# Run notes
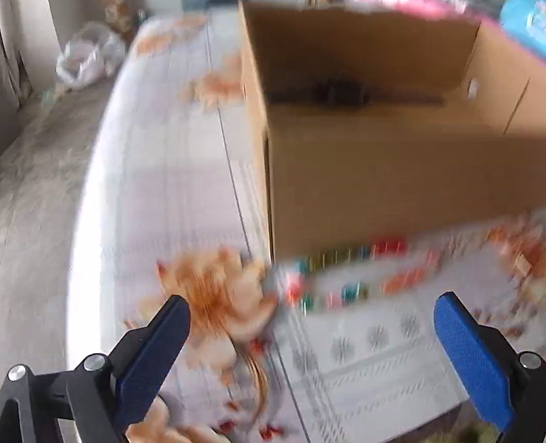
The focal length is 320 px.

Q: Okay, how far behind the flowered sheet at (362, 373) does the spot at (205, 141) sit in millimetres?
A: ~125 mm
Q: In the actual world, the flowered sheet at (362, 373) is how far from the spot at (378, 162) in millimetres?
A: ~126 mm
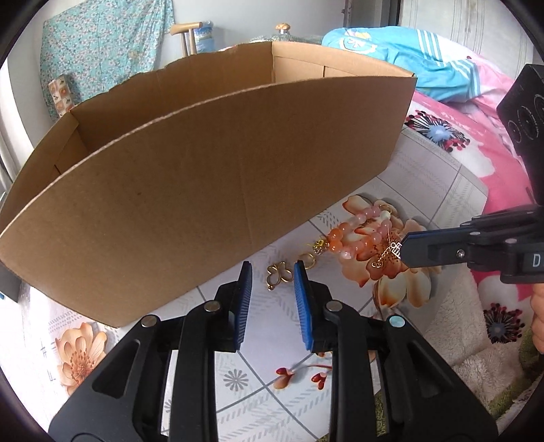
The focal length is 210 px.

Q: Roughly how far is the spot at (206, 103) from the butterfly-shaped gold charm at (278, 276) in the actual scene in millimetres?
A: ~116 mm
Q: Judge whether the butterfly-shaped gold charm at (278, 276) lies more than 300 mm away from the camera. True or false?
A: false
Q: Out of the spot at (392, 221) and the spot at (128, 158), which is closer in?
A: the spot at (128, 158)
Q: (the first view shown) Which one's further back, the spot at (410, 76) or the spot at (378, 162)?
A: the spot at (410, 76)
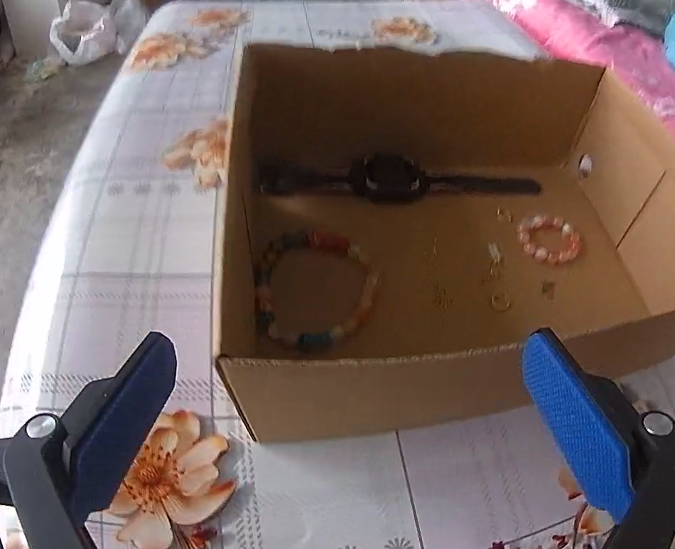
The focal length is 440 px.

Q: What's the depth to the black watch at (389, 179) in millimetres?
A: ~326 mm
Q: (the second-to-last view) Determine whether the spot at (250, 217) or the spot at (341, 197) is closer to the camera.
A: the spot at (250, 217)
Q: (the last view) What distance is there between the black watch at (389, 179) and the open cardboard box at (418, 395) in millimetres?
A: ~197 mm
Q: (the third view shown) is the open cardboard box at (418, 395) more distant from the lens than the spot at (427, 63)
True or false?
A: false
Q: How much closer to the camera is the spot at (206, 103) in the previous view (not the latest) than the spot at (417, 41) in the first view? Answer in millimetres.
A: 255 mm
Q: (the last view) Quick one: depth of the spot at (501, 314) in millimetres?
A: ~278 mm
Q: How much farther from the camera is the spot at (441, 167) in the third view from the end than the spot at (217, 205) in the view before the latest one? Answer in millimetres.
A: 65 mm
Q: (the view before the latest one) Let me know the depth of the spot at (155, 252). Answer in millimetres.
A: ~86 mm
